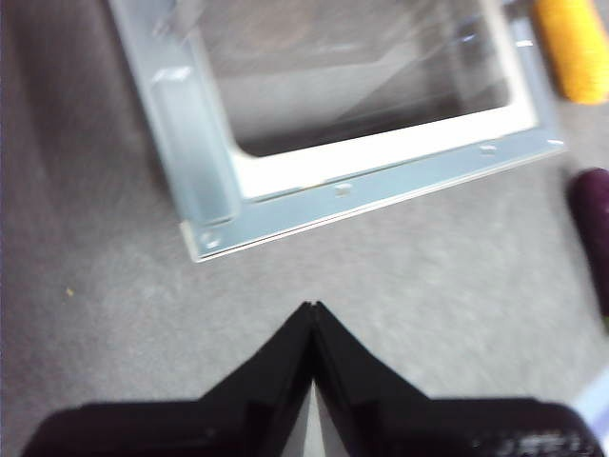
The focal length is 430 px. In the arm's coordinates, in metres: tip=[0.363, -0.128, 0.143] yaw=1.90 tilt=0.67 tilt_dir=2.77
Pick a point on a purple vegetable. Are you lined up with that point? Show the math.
Purple vegetable: at (588, 192)
Spot straight below the gripper: (203, 311)
Gap right in the image ≈ 0.342 m
Gap up in the image ≈ 0.099 m
Image right, in the arm's axes = (cos(yaw), sin(yaw)) = (cos(1.90), sin(1.90)) = (-0.323, 0.946)
Image up, in the arm's axes = (-sin(yaw), cos(yaw)) = (-0.946, -0.323)
Move = gap right × image right + gap up × image up = 0.342 × (-0.323, 0.946) + 0.099 × (-0.946, -0.323) = (-0.204, 0.292) m
New position = tip + move = (0.363, -0.128) + (-0.204, 0.292) = (0.159, 0.164) m
Distance to move = √((-0.204)² + 0.292²) = 0.356 m
Lined up (within 0.02 m)? 0.356 ≥ 0.02, so no
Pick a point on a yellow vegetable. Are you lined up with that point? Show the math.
Yellow vegetable: at (574, 33)
Spot straight below the gripper: (203, 311)
Gap right in the image ≈ 0.312 m
Gap up in the image ≈ 0.237 m
Image right, in the arm's axes = (cos(yaw), sin(yaw)) = (cos(1.90), sin(1.90)) = (-0.323, 0.946)
Image up, in the arm's axes = (-sin(yaw), cos(yaw)) = (-0.946, -0.323)
Move = gap right × image right + gap up × image up = 0.312 × (-0.323, 0.946) + 0.237 × (-0.946, -0.323) = (-0.325, 0.219) m
New position = tip + move = (0.363, -0.128) + (-0.325, 0.219) = (0.038, 0.091) m
Distance to move = √((-0.325)² + 0.219²) = 0.392 m
Lined up (within 0.02 m)? 0.392 ≥ 0.02, so no
